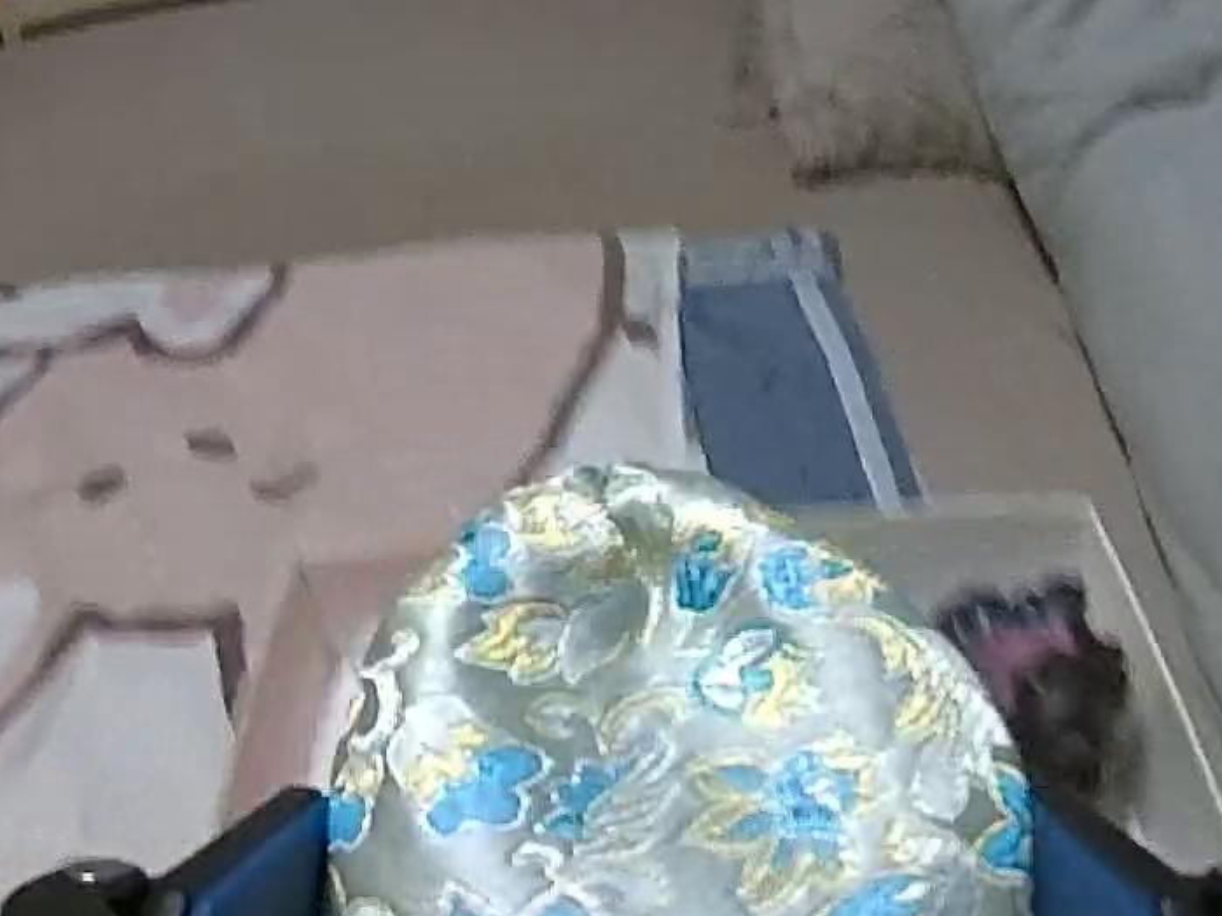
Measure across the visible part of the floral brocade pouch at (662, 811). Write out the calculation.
Physical span ≈ 7.0 cm
Edges: (328, 815), (1031, 807)
Span in pixels = √((1031 - 328)² + (815 - 807)²) = 703 px
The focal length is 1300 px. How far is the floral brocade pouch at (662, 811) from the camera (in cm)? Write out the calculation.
Depth = focal length · physical span / span in pixels = 1300 · 7.0 / 703 = 12.9 cm
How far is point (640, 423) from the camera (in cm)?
52.6
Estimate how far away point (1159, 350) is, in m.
0.495
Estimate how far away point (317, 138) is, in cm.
82.3
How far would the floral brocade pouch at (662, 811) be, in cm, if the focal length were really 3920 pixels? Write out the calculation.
Depth = focal length · physical span / span in pixels = 3920 · 7.0 / 703 = 39.0 cm
